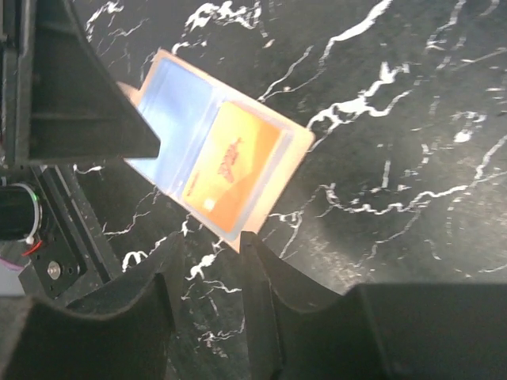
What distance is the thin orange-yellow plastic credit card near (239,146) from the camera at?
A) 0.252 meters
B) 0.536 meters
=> A
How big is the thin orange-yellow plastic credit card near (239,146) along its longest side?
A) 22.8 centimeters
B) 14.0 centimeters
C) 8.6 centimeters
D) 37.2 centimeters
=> C
